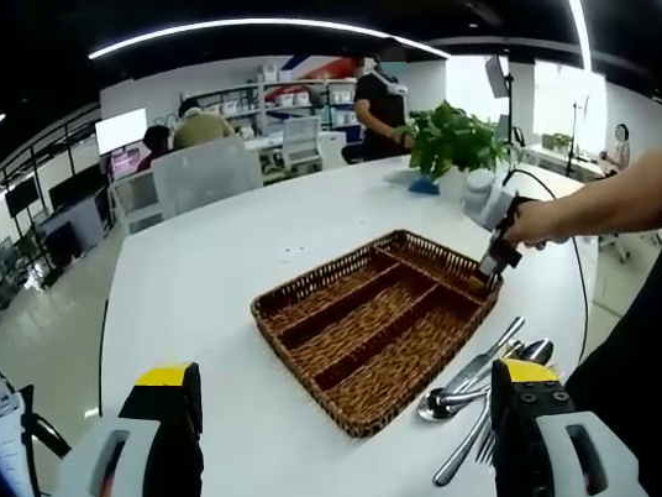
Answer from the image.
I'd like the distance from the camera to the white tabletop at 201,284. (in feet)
1.7
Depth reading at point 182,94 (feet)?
12.4
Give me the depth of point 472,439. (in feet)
0.7
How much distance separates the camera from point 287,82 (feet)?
14.3
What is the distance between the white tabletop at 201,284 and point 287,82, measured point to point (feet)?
16.8
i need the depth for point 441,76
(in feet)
14.5
